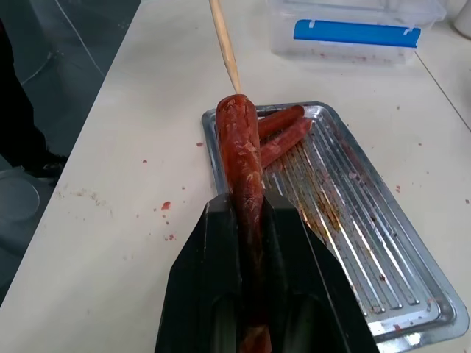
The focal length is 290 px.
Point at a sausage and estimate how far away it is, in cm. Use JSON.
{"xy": [277, 121], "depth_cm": 25.4}
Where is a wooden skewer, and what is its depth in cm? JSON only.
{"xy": [223, 29], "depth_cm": 15.0}
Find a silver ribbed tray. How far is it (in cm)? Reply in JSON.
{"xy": [413, 309], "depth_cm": 17.9}
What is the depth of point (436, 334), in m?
0.171
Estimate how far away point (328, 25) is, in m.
0.324
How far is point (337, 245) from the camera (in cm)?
20.2
